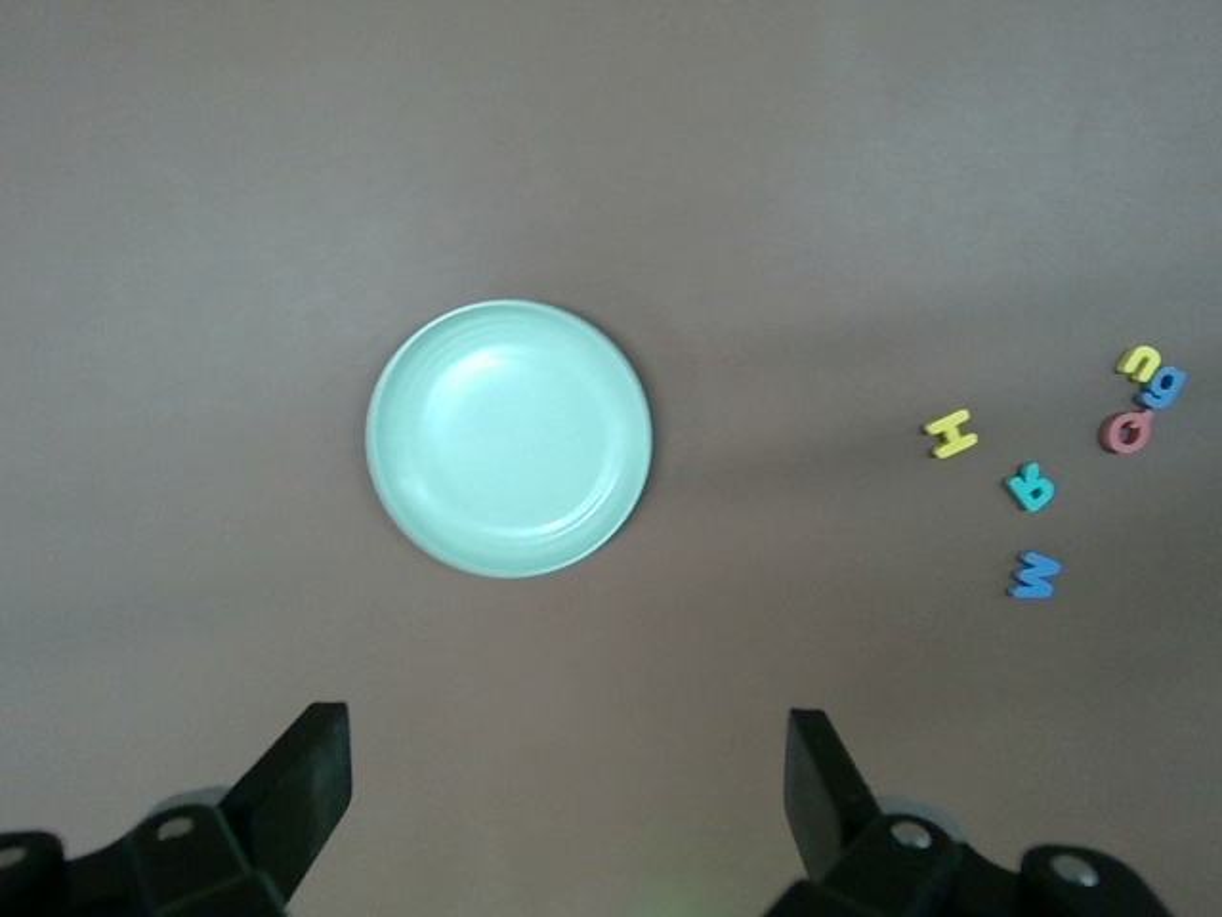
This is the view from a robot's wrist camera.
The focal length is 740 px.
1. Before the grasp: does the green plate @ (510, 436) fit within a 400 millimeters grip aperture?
yes
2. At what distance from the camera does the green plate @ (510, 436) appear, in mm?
Estimated at 547 millimeters.
